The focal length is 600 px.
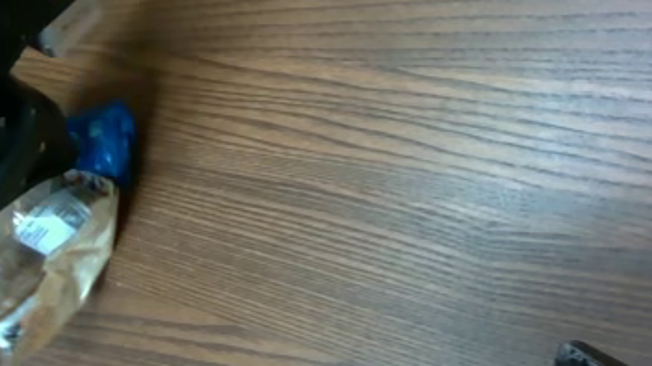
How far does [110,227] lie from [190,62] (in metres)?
0.122

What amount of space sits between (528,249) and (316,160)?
120 mm

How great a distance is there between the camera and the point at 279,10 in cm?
36.0

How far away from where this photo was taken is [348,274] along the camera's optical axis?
343 millimetres

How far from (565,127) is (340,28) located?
129mm

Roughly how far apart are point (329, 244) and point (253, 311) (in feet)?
0.213

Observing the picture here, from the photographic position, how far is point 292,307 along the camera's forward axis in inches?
14.01

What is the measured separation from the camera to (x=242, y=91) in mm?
369

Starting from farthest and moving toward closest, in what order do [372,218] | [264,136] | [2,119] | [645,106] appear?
[264,136] → [372,218] → [645,106] → [2,119]

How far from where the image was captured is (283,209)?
358 mm

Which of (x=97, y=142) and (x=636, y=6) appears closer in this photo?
(x=636, y=6)

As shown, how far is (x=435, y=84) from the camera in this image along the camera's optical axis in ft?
1.068

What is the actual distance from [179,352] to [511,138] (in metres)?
0.239

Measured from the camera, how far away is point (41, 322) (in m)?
0.383

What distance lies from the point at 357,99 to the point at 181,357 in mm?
199

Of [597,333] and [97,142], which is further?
[97,142]

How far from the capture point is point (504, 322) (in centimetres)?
31.4

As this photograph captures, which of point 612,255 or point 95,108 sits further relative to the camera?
point 95,108

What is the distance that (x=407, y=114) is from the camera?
331 mm

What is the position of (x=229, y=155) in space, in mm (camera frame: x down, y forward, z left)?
(-18, 372, 61)

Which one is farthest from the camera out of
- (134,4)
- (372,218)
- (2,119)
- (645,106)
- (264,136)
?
(134,4)

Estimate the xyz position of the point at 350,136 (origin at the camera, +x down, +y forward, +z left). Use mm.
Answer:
(-26, 343, -13)

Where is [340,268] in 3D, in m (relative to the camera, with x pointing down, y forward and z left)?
(0.048, 0.345, -0.007)
